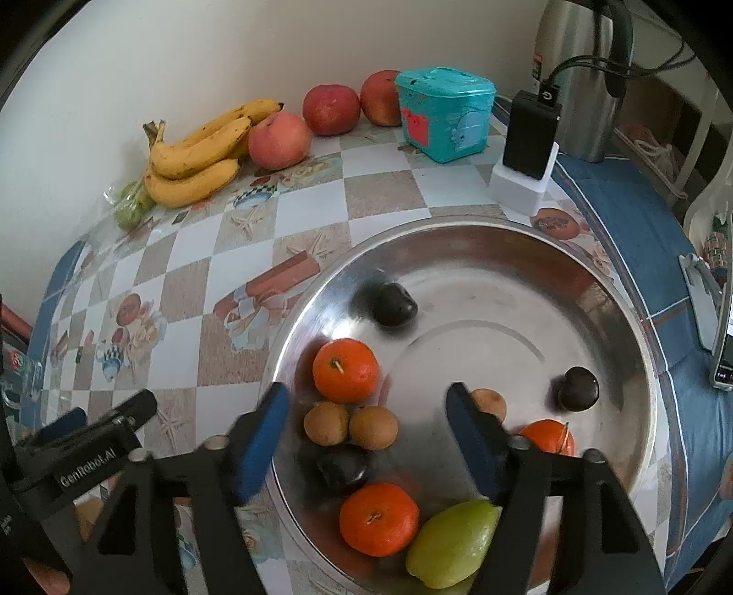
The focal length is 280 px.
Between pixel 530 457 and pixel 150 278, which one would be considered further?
pixel 150 278

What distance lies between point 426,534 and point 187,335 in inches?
8.89

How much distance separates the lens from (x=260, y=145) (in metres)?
0.25

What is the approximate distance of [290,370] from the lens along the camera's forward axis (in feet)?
0.50

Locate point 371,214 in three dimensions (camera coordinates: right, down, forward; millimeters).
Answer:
(6, -84, 225)

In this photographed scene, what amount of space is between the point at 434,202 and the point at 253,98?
33.0cm

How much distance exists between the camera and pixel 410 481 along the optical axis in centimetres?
13.8

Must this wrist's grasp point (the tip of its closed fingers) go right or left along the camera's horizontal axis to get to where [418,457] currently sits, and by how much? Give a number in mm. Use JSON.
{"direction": "right", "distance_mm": 29}

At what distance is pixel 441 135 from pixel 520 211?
0.10m

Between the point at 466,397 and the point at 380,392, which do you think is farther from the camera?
the point at 380,392

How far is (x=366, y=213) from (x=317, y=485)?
0.20m

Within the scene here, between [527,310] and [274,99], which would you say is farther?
[274,99]

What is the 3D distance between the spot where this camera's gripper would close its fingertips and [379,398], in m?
0.04

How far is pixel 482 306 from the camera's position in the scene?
0.576ft

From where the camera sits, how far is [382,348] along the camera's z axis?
17.5cm

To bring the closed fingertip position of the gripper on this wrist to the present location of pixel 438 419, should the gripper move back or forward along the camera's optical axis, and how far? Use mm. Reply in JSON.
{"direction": "forward", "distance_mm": 22}

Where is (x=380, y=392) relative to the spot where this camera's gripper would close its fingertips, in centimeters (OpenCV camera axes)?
(0.8, 1.0, 3.4)

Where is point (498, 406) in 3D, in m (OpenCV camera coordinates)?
(0.068, 0.047, 0.128)

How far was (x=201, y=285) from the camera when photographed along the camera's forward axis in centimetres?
22.4

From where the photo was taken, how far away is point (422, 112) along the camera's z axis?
206mm

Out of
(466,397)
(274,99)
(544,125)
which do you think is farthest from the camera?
(274,99)

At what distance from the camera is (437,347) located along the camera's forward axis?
0.17 m

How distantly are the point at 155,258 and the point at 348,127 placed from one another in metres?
0.28

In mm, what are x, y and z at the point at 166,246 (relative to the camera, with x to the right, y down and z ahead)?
(-235, -81, 264)

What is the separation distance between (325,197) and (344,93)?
16.2cm

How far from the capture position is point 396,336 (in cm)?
17.7

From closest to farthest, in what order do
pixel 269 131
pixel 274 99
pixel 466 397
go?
pixel 466 397, pixel 269 131, pixel 274 99
